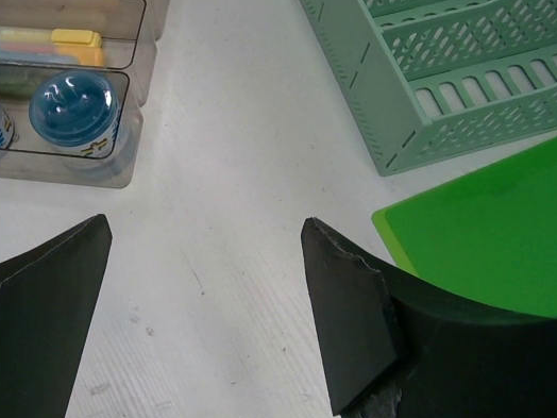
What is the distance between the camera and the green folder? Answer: 0.332 m.
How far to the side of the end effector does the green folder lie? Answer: Right by 0.214 m.
